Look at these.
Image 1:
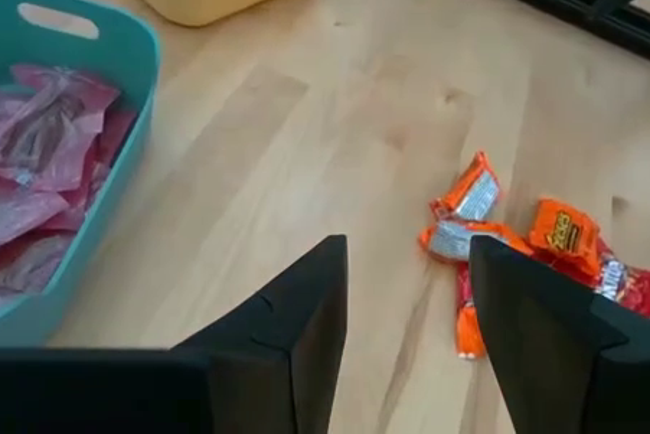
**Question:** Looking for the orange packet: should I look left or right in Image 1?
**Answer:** Right.

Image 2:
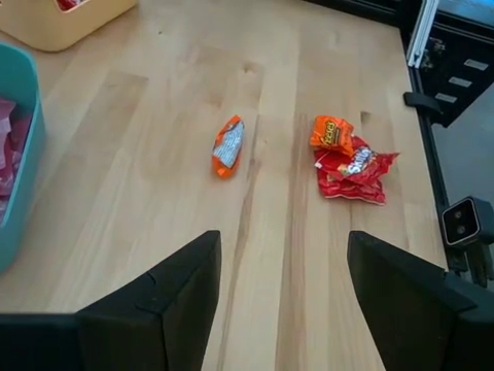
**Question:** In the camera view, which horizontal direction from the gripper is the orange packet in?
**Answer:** Right.

